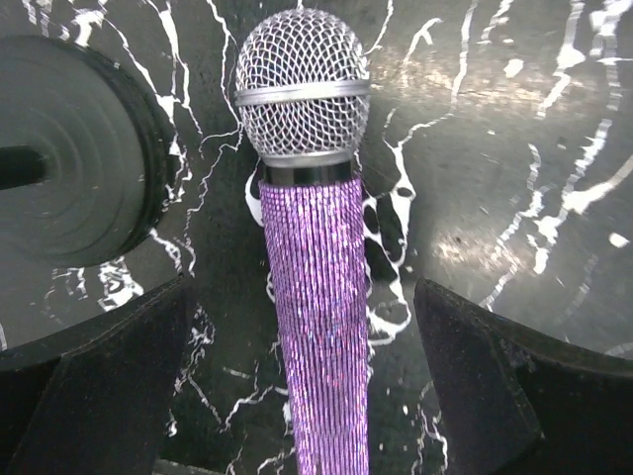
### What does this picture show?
A microphone with a glittery purple handle and a silver mesh head lies on a dark, white-veined marble-like surface, with a round dark object at the left and two black gripper fingers at the lower edges.

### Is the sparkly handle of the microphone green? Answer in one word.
Purple

### Calculate the distance from the blurred dark disc at <80, 163> to point <312, 263>. Use inches.
4.6 inches

### What is the distance between the camera and the blurred dark disc at <80, 163> in inches?
6.9 inches

### Estimate depth: point <106, 351>. Use inches.
3.3 inches

